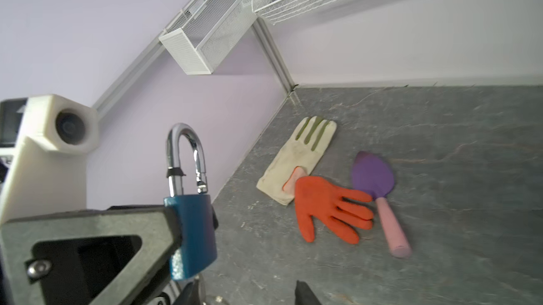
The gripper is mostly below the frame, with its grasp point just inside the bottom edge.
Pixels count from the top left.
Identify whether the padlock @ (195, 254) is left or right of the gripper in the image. left
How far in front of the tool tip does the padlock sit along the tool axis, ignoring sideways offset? roughly 0.011 m
